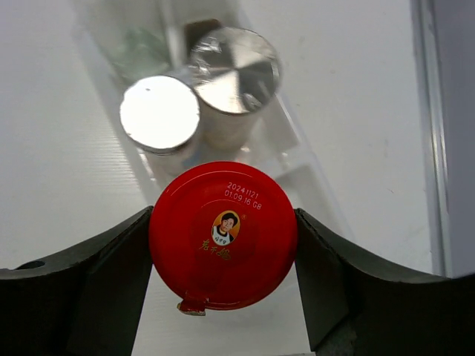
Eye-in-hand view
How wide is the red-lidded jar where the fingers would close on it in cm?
6 cm

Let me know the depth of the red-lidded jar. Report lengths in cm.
12 cm

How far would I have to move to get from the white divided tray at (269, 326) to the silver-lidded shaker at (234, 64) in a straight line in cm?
30 cm

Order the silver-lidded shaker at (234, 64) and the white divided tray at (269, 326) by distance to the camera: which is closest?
the silver-lidded shaker

